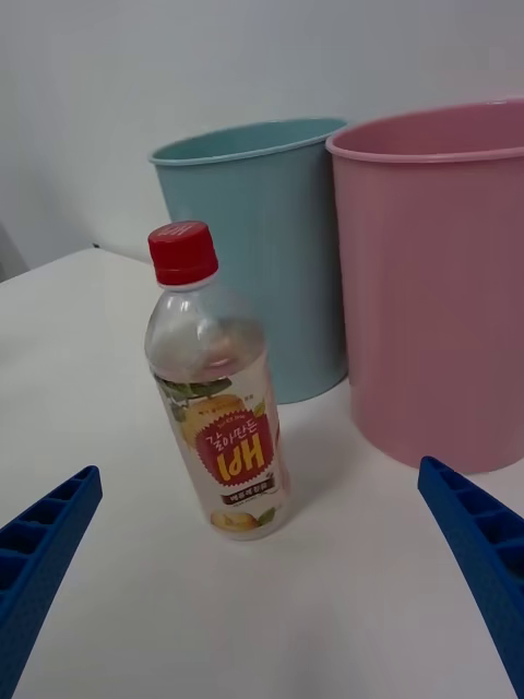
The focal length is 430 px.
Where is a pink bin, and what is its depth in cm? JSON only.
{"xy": [431, 234], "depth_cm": 21.8}
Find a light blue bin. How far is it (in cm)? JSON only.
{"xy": [270, 208], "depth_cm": 29.6}
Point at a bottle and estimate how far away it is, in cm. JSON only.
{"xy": [210, 365], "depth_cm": 21.4}
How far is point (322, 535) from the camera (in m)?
0.29
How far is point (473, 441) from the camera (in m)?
0.29
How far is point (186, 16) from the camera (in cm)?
44.8
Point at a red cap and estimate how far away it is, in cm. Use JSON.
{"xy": [179, 253], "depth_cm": 19.6}
